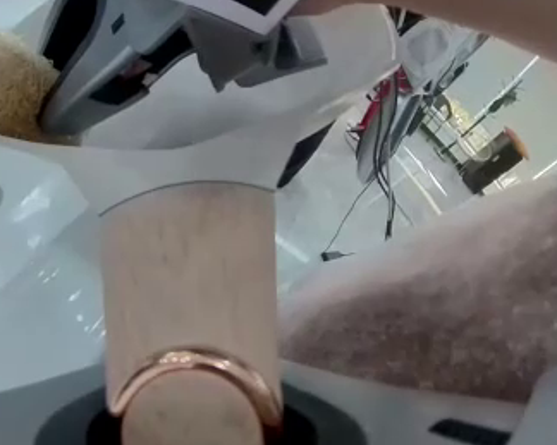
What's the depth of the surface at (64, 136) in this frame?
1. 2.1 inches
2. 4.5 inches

2

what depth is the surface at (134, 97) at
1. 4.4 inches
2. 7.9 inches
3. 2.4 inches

1

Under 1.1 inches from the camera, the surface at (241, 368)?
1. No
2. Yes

1

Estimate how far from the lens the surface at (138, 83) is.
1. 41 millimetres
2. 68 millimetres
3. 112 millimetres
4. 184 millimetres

3

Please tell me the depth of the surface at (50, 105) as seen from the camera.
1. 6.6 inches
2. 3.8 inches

2

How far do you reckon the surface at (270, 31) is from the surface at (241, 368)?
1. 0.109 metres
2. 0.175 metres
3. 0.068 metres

1

